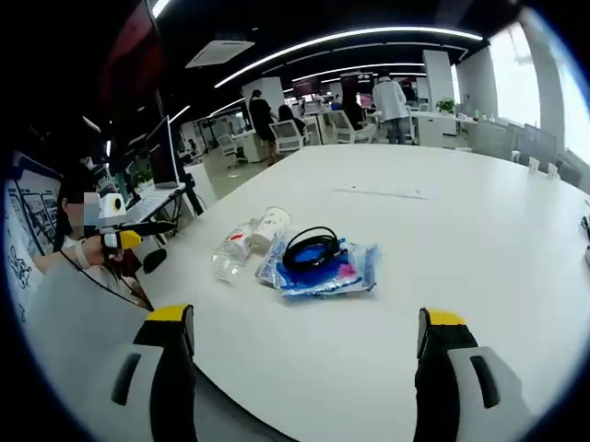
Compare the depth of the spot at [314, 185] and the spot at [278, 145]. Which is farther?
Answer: spot at [278, 145]
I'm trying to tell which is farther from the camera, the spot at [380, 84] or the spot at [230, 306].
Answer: spot at [380, 84]
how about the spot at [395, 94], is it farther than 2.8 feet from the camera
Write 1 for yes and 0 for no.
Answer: 1
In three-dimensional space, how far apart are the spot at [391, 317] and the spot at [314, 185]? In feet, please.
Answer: 1.7
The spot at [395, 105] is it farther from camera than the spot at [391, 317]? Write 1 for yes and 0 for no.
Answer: 1
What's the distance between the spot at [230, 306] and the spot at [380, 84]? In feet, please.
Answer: 9.8
